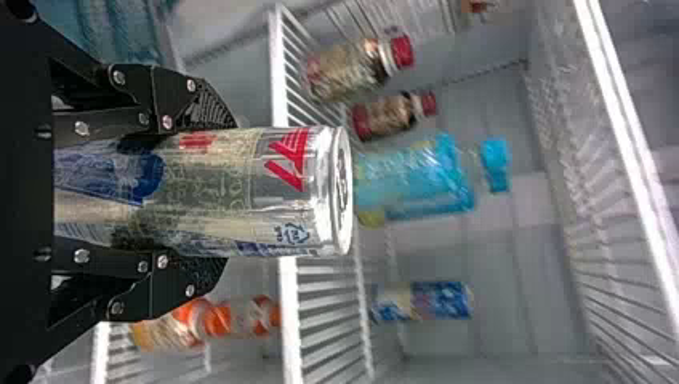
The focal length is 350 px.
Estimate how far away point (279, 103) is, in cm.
37.0
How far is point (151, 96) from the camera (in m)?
0.130
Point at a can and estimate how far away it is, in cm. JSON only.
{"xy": [236, 192], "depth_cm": 12.9}
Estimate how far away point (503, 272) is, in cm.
55.6
